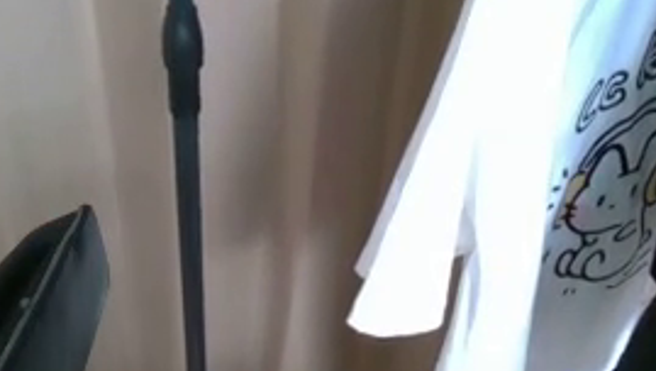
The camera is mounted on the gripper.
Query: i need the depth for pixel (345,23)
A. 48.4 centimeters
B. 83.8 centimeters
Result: B
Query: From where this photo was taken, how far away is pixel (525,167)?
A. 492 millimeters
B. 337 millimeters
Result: A
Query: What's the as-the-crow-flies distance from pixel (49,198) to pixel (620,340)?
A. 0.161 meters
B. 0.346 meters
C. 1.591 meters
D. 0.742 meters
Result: D
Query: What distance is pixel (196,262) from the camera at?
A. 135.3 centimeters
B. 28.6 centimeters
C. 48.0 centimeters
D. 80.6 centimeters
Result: D
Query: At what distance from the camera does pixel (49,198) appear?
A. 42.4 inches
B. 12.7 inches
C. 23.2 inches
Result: A
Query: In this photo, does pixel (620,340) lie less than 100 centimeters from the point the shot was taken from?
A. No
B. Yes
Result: B
